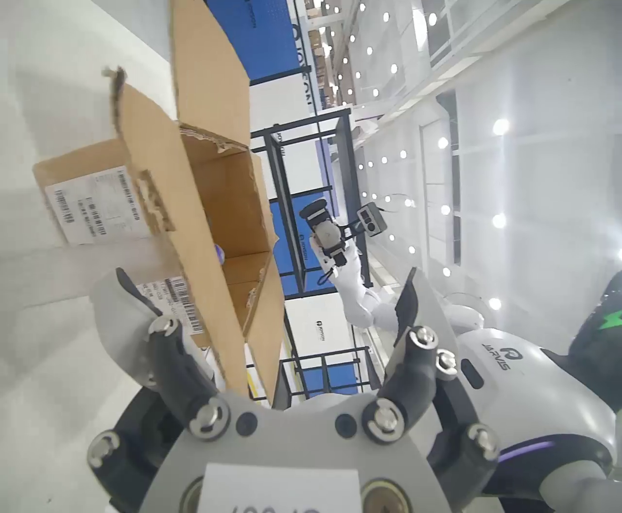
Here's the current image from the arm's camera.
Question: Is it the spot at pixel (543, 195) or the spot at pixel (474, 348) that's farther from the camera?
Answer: the spot at pixel (543, 195)

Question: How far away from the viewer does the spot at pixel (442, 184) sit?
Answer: 549cm

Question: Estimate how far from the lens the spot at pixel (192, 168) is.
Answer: 48cm

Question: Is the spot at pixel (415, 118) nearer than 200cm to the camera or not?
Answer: no

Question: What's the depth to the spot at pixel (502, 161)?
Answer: 415cm

